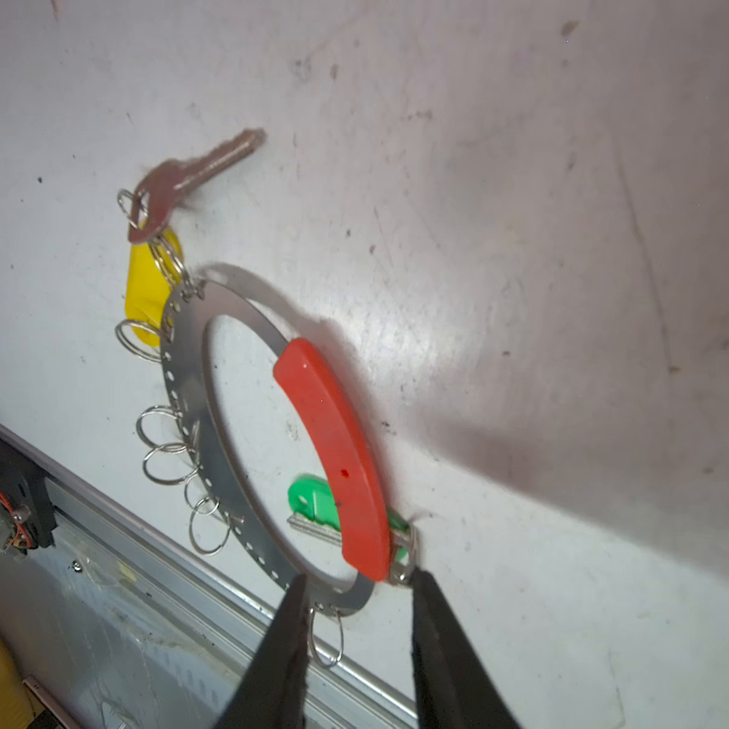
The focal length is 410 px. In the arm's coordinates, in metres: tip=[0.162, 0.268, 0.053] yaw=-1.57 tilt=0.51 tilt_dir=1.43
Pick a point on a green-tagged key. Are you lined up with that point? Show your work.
Green-tagged key: at (312, 502)
Where the gripper would land: (414, 485)
Gap right in the image ≈ -0.038 m
Gap up in the image ≈ -0.021 m
Image right, in the arm's axes = (cos(yaw), sin(yaw)) = (cos(-1.57), sin(-1.57)) = (0.001, -1.000)
Image up, in the arm's axes = (-sin(yaw), cos(yaw)) = (1.000, 0.001)
Move = gap right × image right + gap up × image up = -0.038 × (0.001, -1.000) + (-0.021) × (1.000, 0.001) = (-0.021, 0.038) m
Goal = tip + move = (0.162, 0.268) + (-0.021, 0.038) = (0.141, 0.306) m
Distance to move = √((-0.021)² + 0.038²) = 0.043 m
Lined up (within 0.02 m)? 0.043 ≥ 0.02, so no
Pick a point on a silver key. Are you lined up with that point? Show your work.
Silver key: at (194, 177)
Where the gripper would land: (414, 485)
Gap right in the image ≈ -0.073 m
Gap up in the image ≈ 0.084 m
Image right, in the arm's axes = (cos(yaw), sin(yaw)) = (cos(-1.57), sin(-1.57)) = (0.001, -1.000)
Image up, in the arm's axes = (-sin(yaw), cos(yaw)) = (1.000, 0.001)
Move = gap right × image right + gap up × image up = -0.073 × (0.001, -1.000) + 0.084 × (1.000, 0.001) = (0.084, 0.073) m
Goal = tip + move = (0.162, 0.268) + (0.084, 0.073) = (0.246, 0.341) m
Distance to move = √(0.084² + 0.073²) = 0.111 m
Lined up (within 0.02 m)? 0.111 ≥ 0.02, so no
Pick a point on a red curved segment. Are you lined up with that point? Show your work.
Red curved segment: at (331, 442)
Where the gripper would land: (414, 485)
Gap right in the image ≈ -0.022 m
Gap up in the image ≈ 0.014 m
Image right, in the arm's axes = (cos(yaw), sin(yaw)) = (cos(-1.57), sin(-1.57)) = (0.001, -1.000)
Image up, in the arm's axes = (-sin(yaw), cos(yaw)) = (1.000, 0.001)
Move = gap right × image right + gap up × image up = -0.022 × (0.001, -1.000) + 0.014 × (1.000, 0.001) = (0.014, 0.022) m
Goal = tip + move = (0.162, 0.268) + (0.014, 0.022) = (0.176, 0.290) m
Distance to move = √(0.014² + 0.022²) = 0.026 m
Lined up (within 0.02 m)? 0.026 ≥ 0.02, so no
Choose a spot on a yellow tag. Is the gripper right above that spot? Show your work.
Yellow tag: at (145, 287)
Where the gripper would land: (414, 485)
Gap right in the image ≈ -0.107 m
Gap up in the image ≈ 0.048 m
Image right, in the arm's axes = (cos(yaw), sin(yaw)) = (cos(-1.57), sin(-1.57)) = (0.001, -1.000)
Image up, in the arm's axes = (-sin(yaw), cos(yaw)) = (1.000, 0.001)
Move = gap right × image right + gap up × image up = -0.107 × (0.001, -1.000) + 0.048 × (1.000, 0.001) = (0.048, 0.107) m
Goal = tip + move = (0.162, 0.268) + (0.048, 0.107) = (0.210, 0.375) m
Distance to move = √(0.048² + 0.107²) = 0.117 m
Lined up (within 0.02 m)? 0.117 ≥ 0.02, so no
